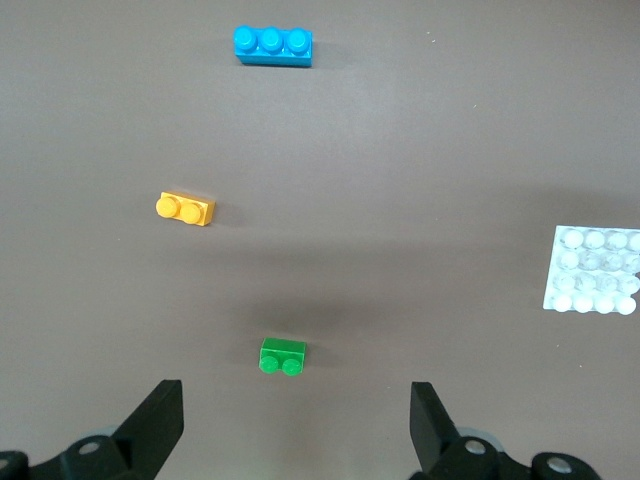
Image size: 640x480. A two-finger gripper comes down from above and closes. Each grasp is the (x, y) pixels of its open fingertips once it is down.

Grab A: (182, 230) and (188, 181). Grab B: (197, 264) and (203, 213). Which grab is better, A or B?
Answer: A

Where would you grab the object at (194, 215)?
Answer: [[184, 225], [190, 189]]

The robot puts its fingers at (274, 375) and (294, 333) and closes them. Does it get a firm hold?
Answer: Yes

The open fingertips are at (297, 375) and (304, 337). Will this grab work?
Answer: Yes

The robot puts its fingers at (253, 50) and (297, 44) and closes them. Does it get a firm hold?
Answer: No

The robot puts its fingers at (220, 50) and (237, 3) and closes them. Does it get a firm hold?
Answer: No

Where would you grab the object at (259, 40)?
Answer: [[274, 70], [275, 23]]

